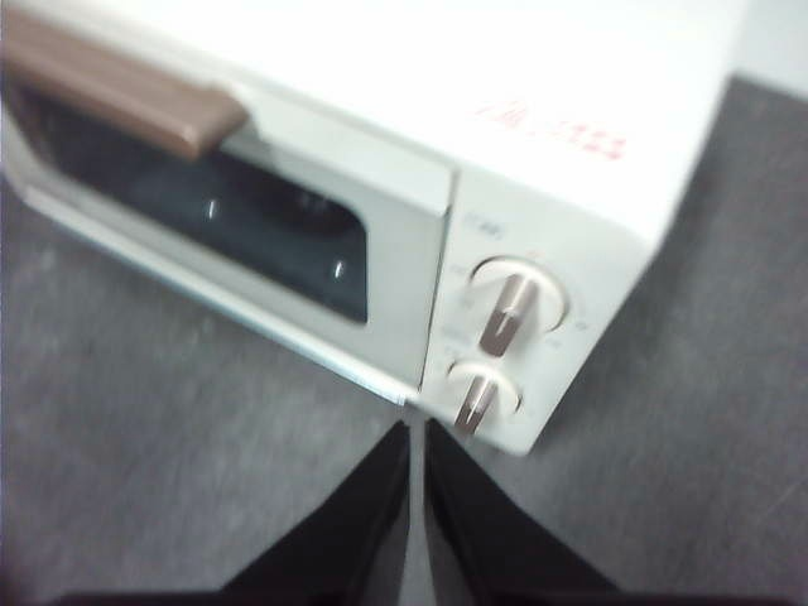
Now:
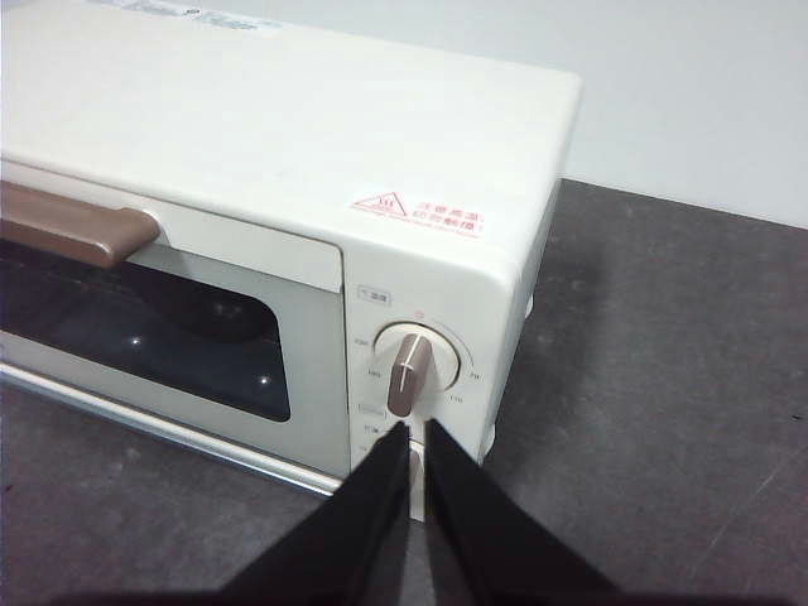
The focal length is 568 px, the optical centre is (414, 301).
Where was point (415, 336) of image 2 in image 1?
[523, 278]
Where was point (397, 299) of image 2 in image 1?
[509, 234]
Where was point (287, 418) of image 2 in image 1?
[363, 321]
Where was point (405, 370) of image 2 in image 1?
[507, 317]
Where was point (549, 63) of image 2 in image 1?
out of view
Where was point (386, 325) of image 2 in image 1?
[491, 257]
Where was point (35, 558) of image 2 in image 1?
[115, 418]
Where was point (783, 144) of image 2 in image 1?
out of view
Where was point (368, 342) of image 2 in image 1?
[466, 271]
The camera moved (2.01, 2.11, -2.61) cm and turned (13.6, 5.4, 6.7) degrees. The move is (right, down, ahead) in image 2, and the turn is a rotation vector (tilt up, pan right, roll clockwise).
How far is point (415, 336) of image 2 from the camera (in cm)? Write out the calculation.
In image 1: (523, 278)
Lens distortion: small
With the camera's turn undone = (523, 278) rotated by (-13.6, -5.4, -6.7) degrees = (474, 404)
Parallax in y = 404 - 336 = 68 px
Pixels from centre = 404 - 301 = 103 px
Depth = (focal length * move down - pixels from centre * move ahead) / parallax = (568 * 2.11 - 103 * (-2.61)) / 68 = (1198.48 - (-268.83)) / 68 = 1467.31 / 68 = 21.6 cm
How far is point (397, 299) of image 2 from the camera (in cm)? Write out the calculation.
In image 1: (509, 234)
Lens distortion: small
With the camera's turn undone = (509, 234) rotated by (-13.6, -5.4, -6.7) degrees = (454, 362)
Parallax in y = 362 - 299 = 63 px
Pixels from centre = 362 - 301 = 61 px
Depth = (focal length * move down - pixels from centre * move ahead) / parallax = (568 * 2.11 - 61 * (-2.61)) / 63 = (1198.48 - (-159.21)) / 63 = 1357.69 / 63 = 21.6 cm
